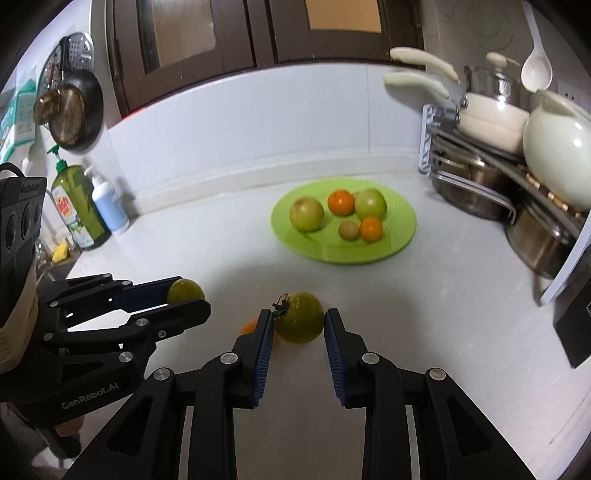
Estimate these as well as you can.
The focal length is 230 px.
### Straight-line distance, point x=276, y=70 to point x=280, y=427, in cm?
Approx. 51.4 centimetres.

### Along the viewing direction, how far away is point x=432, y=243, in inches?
Approx. 11.3 inches.

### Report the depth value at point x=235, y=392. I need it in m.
Approx. 0.065 metres.

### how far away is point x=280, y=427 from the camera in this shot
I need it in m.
Approx. 0.148 metres.

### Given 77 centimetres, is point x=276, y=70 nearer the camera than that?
Yes.

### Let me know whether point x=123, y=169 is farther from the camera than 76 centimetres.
No.

